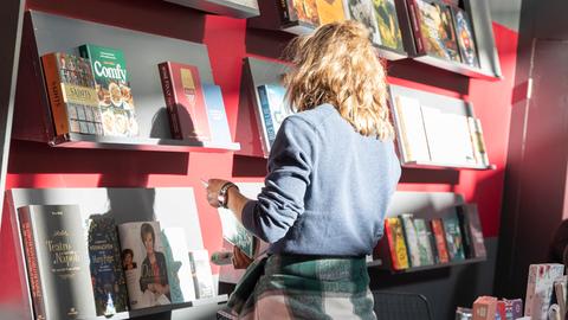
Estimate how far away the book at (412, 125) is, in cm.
431.6
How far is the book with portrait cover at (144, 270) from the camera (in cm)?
289.6
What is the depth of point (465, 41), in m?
4.773
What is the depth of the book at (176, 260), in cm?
300.2
